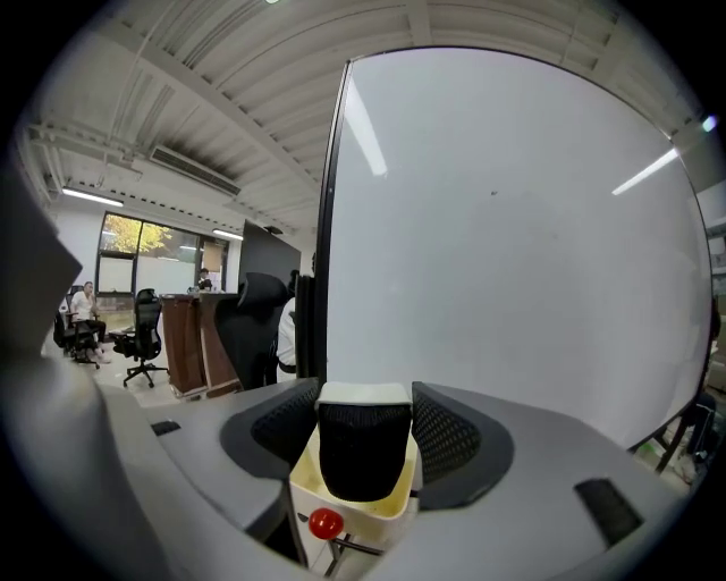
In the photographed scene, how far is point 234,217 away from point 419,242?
16.411ft

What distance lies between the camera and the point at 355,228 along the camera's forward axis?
8.23 inches

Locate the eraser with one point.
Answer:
[364,445]

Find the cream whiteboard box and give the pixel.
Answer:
[343,505]

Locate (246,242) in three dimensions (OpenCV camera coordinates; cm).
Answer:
(-97.9, -39.6, 124.4)

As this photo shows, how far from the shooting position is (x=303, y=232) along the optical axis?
408.3 cm

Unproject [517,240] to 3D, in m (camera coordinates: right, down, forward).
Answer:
(0.175, -0.057, 0.153)

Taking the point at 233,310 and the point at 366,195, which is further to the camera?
the point at 233,310

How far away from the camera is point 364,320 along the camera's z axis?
200 mm

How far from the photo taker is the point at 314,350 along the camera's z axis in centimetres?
21.1

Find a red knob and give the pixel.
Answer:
(327, 523)

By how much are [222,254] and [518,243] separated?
216.48 inches

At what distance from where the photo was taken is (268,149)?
5.677 feet

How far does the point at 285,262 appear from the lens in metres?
1.879

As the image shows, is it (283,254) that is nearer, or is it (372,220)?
(372,220)

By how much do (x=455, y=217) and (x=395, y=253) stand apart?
0.083 metres

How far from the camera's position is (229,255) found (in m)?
3.879

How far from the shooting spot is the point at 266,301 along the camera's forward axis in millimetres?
767

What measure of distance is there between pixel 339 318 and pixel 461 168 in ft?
0.808

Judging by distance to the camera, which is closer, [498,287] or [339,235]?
[498,287]
